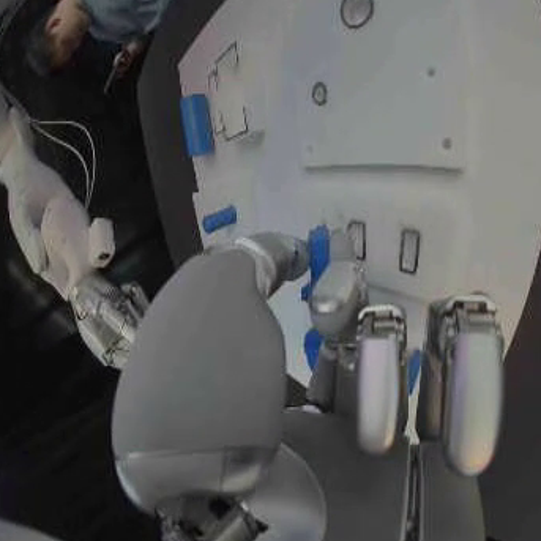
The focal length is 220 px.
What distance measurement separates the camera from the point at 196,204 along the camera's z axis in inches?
12.43

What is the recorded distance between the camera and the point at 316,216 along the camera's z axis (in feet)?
0.544

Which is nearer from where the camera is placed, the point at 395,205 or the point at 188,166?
the point at 395,205

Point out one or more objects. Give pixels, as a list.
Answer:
- small blue peg (319, 249)

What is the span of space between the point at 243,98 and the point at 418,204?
151 millimetres

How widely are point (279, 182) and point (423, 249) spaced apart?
0.124 m

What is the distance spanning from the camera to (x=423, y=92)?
80mm

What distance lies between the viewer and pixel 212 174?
0.264m

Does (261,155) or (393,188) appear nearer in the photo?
(393,188)

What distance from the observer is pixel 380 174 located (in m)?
0.119

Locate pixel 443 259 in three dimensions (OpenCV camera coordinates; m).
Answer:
(0.102, -0.007, 0.101)

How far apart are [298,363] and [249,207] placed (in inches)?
6.82

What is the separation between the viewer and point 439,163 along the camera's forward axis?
86mm

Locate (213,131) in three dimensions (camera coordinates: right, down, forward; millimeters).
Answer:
(-70, -132, 235)

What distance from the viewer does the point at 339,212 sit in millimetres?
148

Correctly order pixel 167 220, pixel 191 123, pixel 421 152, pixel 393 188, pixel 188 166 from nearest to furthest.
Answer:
pixel 421 152 → pixel 393 188 → pixel 191 123 → pixel 188 166 → pixel 167 220

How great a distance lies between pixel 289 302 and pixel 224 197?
126 millimetres

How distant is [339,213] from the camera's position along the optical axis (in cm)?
14.8
